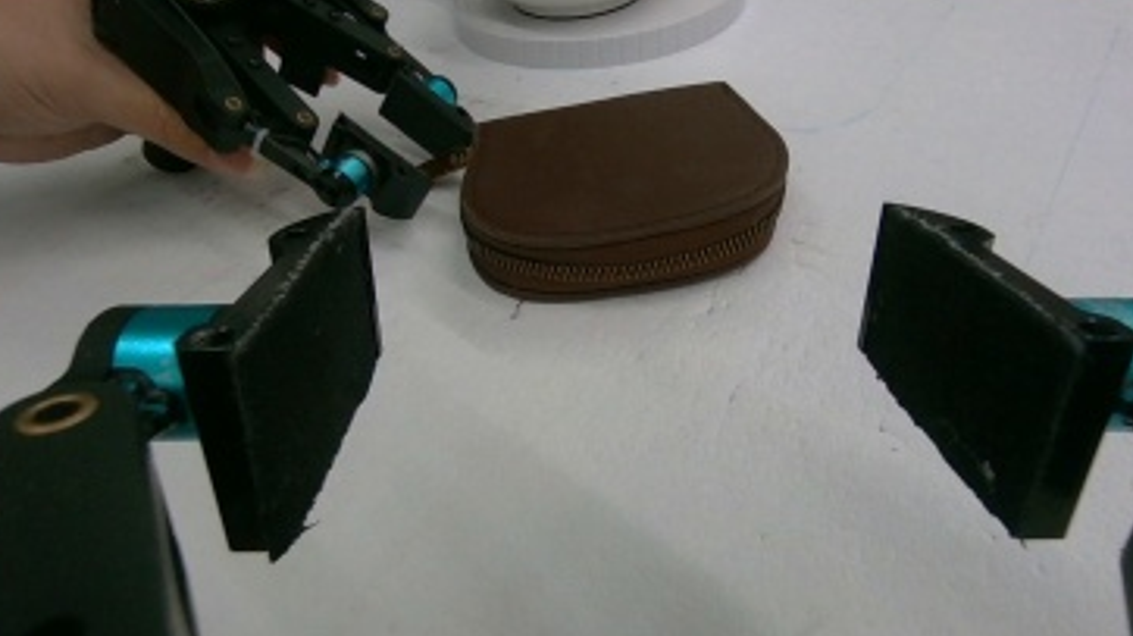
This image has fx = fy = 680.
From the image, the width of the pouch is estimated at 10 centimetres.
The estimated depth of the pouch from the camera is 21 centimetres.
